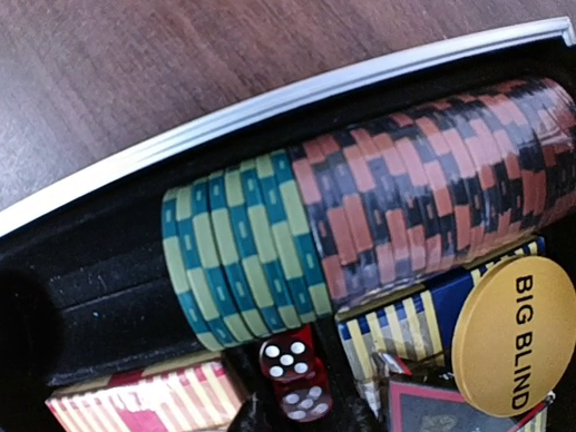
Operator: Checking: how far is the point at column 546, row 342 from my camera right now?
Robot: 8.7 centimeters.
Operator: Relative to the camera, is the point at column 76, row 332 nearer than the point at column 501, row 130?
Robot: No.
Operator: What's the depth to the point at column 435, row 145?
Robot: 6.9 centimeters.
